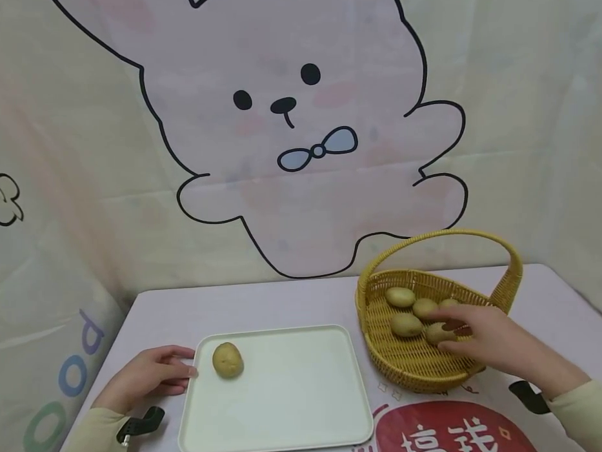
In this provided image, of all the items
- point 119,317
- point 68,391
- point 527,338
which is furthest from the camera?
point 119,317

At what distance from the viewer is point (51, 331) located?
0.49 meters

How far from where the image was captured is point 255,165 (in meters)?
0.60

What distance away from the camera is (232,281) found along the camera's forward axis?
0.76m

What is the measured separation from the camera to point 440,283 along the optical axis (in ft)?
2.08

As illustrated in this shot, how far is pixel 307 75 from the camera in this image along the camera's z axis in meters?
0.52

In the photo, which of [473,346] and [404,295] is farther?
[404,295]

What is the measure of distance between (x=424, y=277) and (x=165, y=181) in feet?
1.93

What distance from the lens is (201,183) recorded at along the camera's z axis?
2.004 ft

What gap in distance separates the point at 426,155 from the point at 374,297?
348 millimetres

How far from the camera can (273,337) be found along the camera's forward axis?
1.973 ft

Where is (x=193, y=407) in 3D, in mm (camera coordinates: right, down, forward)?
(-181, 337, 497)

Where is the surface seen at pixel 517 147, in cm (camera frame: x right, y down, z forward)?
(41.9, -16.8, 60.4)

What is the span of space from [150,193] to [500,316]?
653mm

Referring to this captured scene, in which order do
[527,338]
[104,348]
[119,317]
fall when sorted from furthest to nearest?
1. [119,317]
2. [104,348]
3. [527,338]

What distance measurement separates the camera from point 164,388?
0.52 m

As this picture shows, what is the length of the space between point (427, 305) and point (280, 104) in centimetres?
51.2

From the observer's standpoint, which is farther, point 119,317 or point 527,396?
point 119,317

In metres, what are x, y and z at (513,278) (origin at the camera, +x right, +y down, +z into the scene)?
(0.336, 0.092, 0.493)

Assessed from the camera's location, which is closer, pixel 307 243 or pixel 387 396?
pixel 387 396

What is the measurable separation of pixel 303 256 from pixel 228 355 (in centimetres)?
29.3

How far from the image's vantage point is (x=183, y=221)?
2.144 ft

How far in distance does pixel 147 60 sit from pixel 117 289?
1.891 feet
